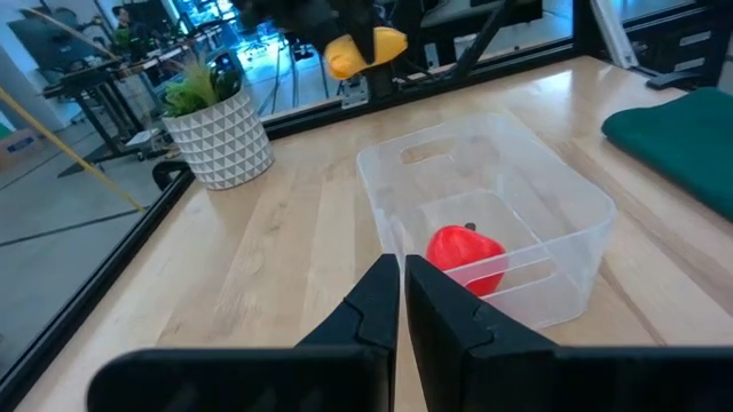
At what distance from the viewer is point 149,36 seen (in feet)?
11.73

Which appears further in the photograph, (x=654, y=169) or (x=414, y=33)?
(x=414, y=33)

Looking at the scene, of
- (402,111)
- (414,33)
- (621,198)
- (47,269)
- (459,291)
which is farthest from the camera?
(47,269)

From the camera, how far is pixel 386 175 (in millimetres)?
368

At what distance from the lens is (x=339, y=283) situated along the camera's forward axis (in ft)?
1.08

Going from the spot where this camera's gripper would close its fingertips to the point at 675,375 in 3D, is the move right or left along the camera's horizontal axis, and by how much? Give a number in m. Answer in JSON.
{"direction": "right", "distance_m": 0.020}

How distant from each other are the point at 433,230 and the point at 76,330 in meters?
0.37

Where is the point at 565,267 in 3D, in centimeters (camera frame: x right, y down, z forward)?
(11.1, 3.3, 21.0)

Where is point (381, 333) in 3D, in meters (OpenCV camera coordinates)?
(0.002, 0.021, 0.062)

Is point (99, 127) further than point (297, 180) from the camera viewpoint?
Yes

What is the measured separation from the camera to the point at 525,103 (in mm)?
531

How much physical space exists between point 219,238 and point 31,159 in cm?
553.8

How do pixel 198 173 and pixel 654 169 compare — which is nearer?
pixel 654 169

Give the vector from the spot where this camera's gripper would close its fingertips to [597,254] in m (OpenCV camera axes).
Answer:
(0.116, 0.006, 0.095)

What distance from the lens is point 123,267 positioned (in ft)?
1.47

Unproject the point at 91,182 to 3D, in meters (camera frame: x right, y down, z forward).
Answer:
(-2.612, -0.254, 3.444)

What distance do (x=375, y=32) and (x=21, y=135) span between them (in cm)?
587.2

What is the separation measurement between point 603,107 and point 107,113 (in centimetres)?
416.4

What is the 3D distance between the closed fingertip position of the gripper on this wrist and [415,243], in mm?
238

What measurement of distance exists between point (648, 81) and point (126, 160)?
13.870ft

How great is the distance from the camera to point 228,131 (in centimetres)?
52.4

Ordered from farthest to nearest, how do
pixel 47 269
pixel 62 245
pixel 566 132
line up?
pixel 62 245
pixel 47 269
pixel 566 132

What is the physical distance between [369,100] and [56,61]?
3783mm

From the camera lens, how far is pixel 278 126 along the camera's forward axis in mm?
697

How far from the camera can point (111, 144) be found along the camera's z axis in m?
3.44

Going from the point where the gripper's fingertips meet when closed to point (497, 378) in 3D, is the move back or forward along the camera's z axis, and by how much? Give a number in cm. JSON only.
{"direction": "back", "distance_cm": 6.1}

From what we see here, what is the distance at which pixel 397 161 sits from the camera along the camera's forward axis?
364 mm
